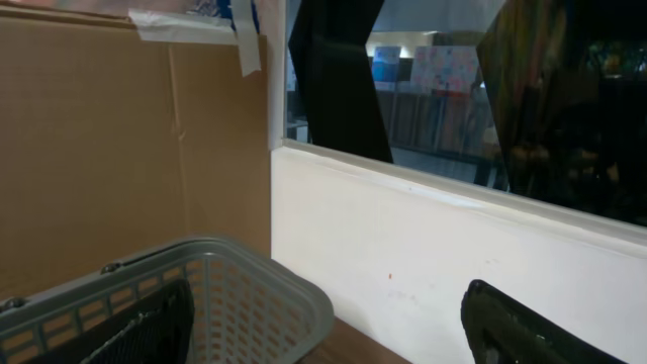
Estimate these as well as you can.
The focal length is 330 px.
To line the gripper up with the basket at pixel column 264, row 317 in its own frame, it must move 32 centimetres down.
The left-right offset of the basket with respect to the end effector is 9 centimetres to the left.
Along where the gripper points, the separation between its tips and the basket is 27 centimetres.
